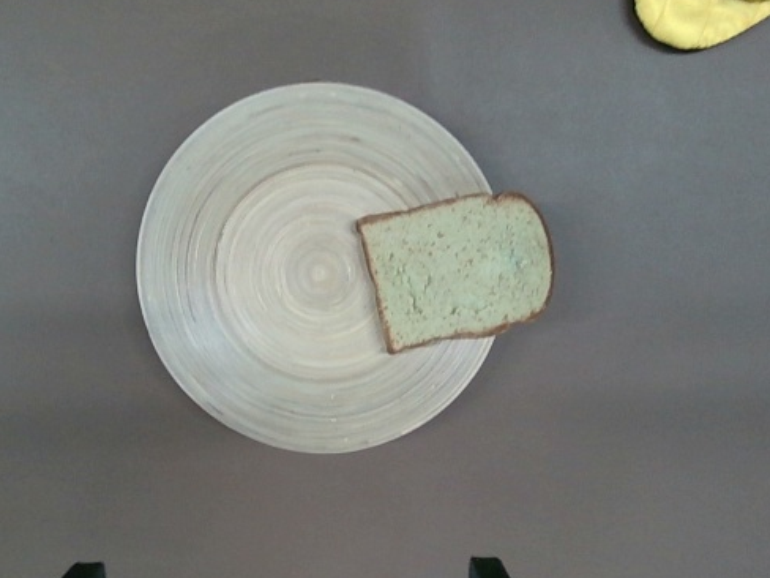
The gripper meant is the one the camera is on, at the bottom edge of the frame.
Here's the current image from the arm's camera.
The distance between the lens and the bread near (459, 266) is 48 cm.
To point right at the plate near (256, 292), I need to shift 5 cm to the left and 7 cm up.
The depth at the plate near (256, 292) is 53 cm.
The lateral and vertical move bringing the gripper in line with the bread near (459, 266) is 11 cm to the right and 9 cm up.
